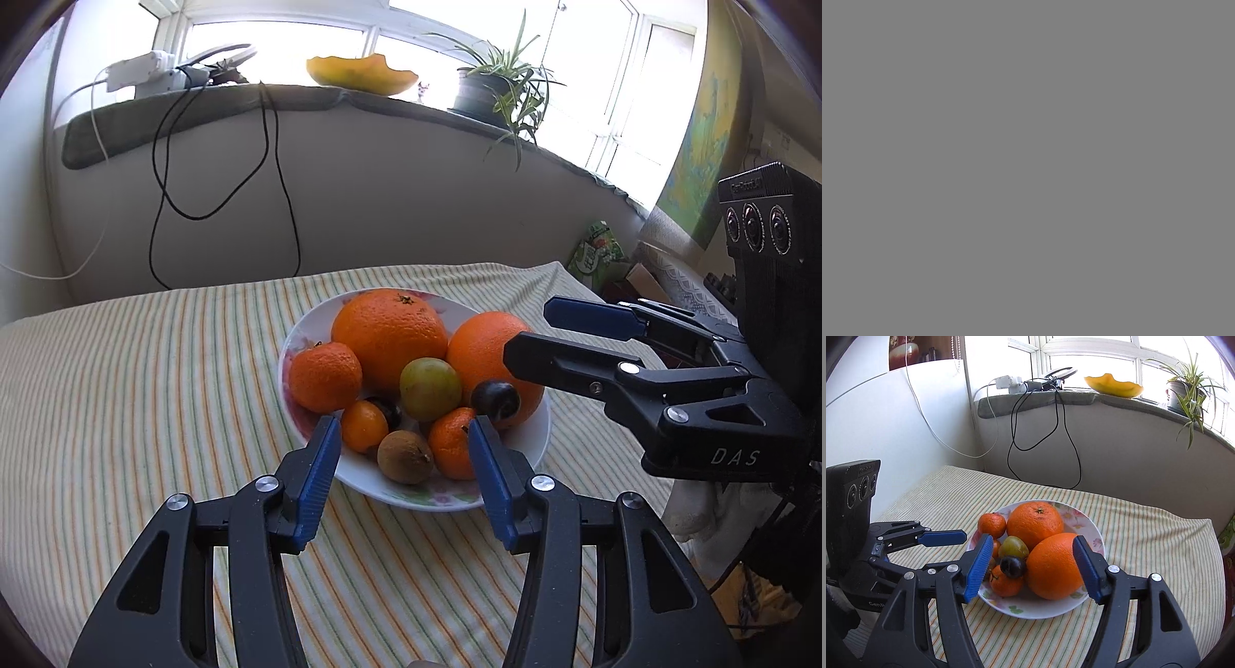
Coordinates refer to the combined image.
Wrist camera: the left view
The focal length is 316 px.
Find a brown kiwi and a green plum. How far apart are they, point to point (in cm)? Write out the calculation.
Brown kiwi: at (405, 456), depth ≈ 13.9 cm
Green plum: at (430, 388), depth ≈ 15.7 cm
Gap in the image plane ≈ 3.2 cm
Depth gap = 15.7 - 13.9 = 1.8 cm
Total distance = sqrt(gap in the image plane^2 + depth gap^2) = sqrt(3.2^2 + 1.8^2) = 3.7 cm
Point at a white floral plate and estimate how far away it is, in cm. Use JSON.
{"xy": [534, 441], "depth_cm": 17.7}
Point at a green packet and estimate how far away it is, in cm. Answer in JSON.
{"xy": [596, 253], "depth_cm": 74.2}
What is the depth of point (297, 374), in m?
0.148
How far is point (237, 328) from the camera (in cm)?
22.5
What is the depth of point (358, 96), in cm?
34.2
